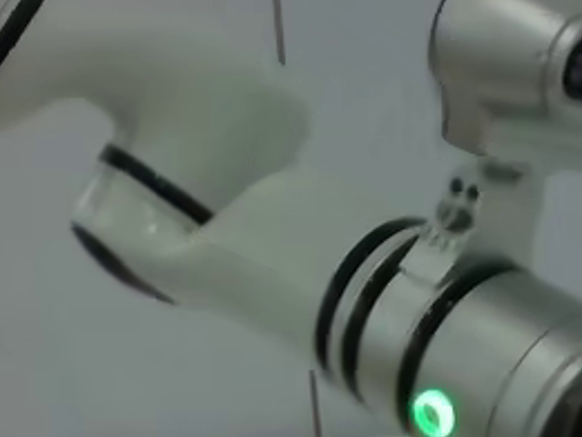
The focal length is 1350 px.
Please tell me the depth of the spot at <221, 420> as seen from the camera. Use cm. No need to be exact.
75 centimetres
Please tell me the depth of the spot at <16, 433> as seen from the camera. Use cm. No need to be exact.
73 centimetres
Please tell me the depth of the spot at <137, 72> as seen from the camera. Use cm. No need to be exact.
44 centimetres
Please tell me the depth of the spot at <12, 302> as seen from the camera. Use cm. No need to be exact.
72 centimetres
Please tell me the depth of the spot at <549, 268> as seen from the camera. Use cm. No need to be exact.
78 centimetres
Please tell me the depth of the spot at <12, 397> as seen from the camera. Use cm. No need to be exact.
73 centimetres
